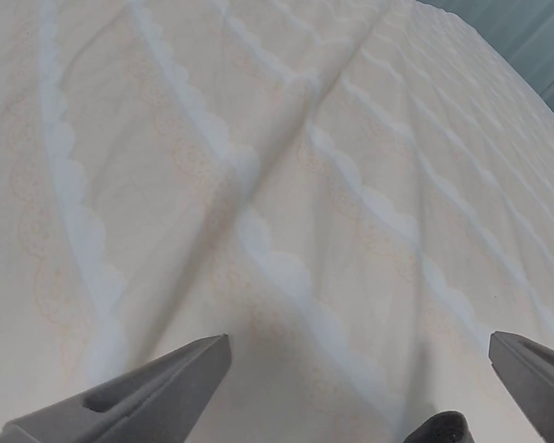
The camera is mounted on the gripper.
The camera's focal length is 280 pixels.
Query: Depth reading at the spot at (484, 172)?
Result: 222 millimeters.
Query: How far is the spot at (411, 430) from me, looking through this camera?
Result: 101 millimeters.
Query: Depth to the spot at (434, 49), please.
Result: 371 millimeters.
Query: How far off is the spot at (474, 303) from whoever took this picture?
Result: 143 millimeters.
